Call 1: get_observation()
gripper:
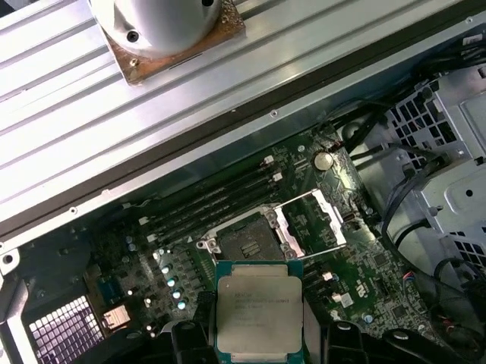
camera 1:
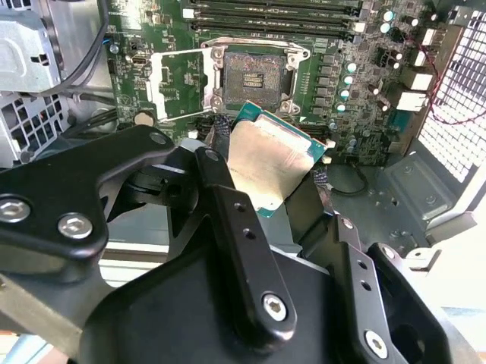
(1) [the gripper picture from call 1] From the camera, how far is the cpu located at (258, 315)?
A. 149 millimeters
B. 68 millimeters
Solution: A. 149 millimeters
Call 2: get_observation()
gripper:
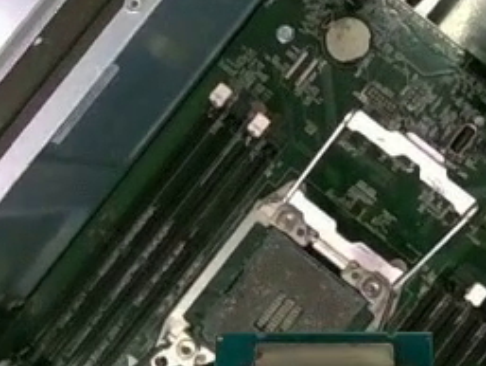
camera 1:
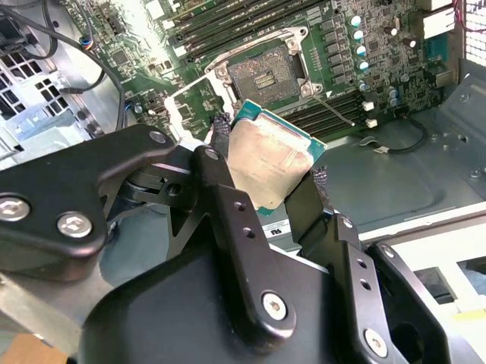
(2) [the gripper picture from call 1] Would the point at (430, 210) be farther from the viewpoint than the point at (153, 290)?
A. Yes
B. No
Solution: B. No
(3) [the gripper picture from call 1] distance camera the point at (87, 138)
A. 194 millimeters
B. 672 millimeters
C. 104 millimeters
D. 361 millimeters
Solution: D. 361 millimeters
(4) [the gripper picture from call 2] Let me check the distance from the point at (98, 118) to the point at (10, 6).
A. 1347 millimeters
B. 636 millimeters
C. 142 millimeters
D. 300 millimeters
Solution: C. 142 millimeters
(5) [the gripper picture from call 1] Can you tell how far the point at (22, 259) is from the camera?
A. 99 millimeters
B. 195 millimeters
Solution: B. 195 millimeters
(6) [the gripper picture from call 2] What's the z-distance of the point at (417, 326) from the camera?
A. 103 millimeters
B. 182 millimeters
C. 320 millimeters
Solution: C. 320 millimeters
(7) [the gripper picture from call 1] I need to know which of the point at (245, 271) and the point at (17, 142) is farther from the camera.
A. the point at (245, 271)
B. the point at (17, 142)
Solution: B. the point at (17, 142)
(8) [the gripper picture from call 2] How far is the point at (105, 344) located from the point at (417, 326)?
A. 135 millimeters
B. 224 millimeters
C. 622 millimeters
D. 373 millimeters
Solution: A. 135 millimeters
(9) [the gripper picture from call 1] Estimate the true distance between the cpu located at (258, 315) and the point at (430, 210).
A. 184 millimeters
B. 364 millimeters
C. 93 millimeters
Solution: A. 184 millimeters
